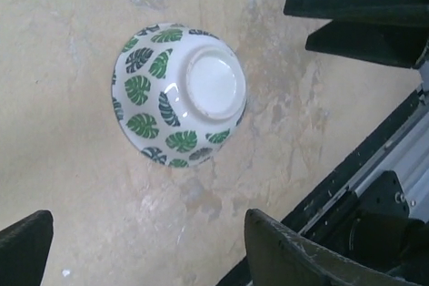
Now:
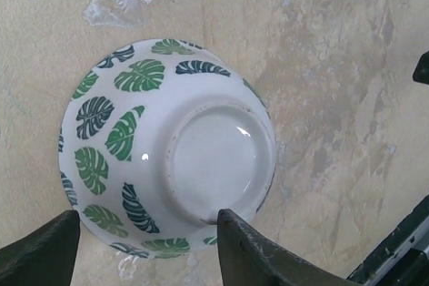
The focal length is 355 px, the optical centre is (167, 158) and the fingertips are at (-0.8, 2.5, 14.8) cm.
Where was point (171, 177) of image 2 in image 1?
[189, 85]
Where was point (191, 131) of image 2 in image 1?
[199, 64]
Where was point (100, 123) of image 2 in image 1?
[144, 60]
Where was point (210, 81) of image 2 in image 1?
[208, 39]
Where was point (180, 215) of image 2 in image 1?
[194, 109]
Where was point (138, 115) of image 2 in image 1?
[169, 53]
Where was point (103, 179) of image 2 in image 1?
[146, 92]
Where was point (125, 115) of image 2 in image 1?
[161, 53]
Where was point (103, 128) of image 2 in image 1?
[146, 63]
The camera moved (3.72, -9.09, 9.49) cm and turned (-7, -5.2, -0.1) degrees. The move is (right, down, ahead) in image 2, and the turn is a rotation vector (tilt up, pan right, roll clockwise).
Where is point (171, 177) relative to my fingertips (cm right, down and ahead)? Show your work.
Match in image 1: (189, 85)
Lens distortion: small
Corrected for the turn = (189, 85) rotated by (7, 5.2, 0.1) degrees = (223, 37)
Shift in y = 37 - 177 = -140 px
Pixels from centre = 37 - 158 = -121 px
Depth = (focal length * move down - pixels from centre * move ahead) / shift = (355 * (-9.09) - (-121) * 9.49) / (-140) = (-3226.95 - (-1148.29)) / (-140) = -2078.66 / (-140) = 14.8 cm
Right of the camera = (x - centre x) * depth / focal length = (171 - 167) * 14.8 / 355 = 0.2 cm
Down from the camera = (y - centre y) * depth / focal length = (177 - 158) * 14.8 / 355 = 0.8 cm
From the fingertips = (right, down, depth) - fingertips = (0.2, 0.8, 14.8) - (-0.8, 2.5, 14.8) = (1.0, -1.7, 0.0) cm
Would closing now pinch that exact spot? maybe
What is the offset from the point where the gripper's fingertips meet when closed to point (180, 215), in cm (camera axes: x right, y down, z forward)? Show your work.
Match in image 1: (194, 109)
Lens distortion: small
Corrected for the turn = (194, 109) rotated by (7, 5.2, 0.1) degrees = (228, 63)
Shift in y = 63 - 215 = -152 px
Pixels from centre = 63 - 158 = -95 px
Depth = (focal length * move down - pixels from centre * move ahead) / shift = (355 * (-9.09) - (-95) * 9.49) / (-152) = (-3226.95 - (-901.55)) / (-152) = -2325.4 / (-152) = 15.3 cm
Right of the camera = (x - centre x) * depth / focal length = (180 - 167) * 15.3 / 355 = 0.6 cm
Down from the camera = (y - centre y) * depth / focal length = (215 - 158) * 15.3 / 355 = 2.5 cm
From the fingertips = (right, down, depth) - fingertips = (0.6, 2.5, 15.3) - (-0.8, 2.5, 14.8) = (1.4, 0.0, 0.5) cm
Would closing now pinch that exact spot? yes
